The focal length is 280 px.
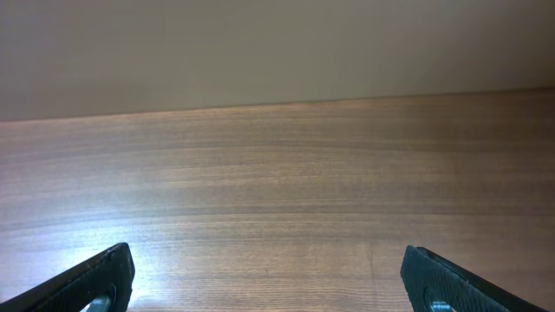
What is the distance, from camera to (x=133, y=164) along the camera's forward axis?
53.2 cm

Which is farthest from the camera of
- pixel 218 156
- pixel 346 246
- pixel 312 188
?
pixel 218 156

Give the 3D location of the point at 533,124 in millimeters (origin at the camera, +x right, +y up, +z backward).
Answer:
(490, 58, -527)

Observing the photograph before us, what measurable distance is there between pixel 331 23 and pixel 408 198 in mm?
307

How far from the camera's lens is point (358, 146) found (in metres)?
0.523

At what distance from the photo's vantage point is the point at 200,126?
0.567 metres

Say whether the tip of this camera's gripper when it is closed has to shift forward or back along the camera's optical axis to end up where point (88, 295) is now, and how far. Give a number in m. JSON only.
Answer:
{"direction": "back", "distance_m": 0.024}

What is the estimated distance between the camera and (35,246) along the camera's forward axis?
1.521 ft

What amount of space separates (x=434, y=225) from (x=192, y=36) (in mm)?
486

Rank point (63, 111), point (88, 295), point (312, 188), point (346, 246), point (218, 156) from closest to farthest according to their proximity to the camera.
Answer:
point (88, 295) < point (346, 246) < point (312, 188) < point (218, 156) < point (63, 111)

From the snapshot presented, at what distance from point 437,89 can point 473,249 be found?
31.1 centimetres

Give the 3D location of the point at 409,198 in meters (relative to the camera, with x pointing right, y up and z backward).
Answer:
(0.225, -0.072, -0.469)

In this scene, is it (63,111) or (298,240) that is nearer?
(298,240)

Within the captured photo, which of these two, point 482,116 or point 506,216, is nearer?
point 506,216

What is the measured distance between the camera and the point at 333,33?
1.452 ft

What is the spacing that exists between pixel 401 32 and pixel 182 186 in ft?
1.475

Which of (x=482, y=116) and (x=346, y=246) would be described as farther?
(x=482, y=116)

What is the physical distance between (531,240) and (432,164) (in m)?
0.174

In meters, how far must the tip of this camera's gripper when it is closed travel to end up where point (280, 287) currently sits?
0.355

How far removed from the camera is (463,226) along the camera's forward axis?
440mm

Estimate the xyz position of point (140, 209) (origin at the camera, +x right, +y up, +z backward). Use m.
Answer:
(-0.234, -0.094, -0.486)

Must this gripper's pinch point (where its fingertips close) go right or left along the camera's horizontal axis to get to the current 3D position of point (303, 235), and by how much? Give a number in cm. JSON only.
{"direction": "right", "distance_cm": 4.5}

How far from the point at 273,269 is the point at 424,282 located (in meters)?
0.370

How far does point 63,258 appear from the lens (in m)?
0.450

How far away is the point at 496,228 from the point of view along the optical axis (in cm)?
43.6

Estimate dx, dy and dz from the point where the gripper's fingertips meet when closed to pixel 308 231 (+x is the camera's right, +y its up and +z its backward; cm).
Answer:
(5.3, -8.8, -35.5)

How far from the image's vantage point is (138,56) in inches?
18.41
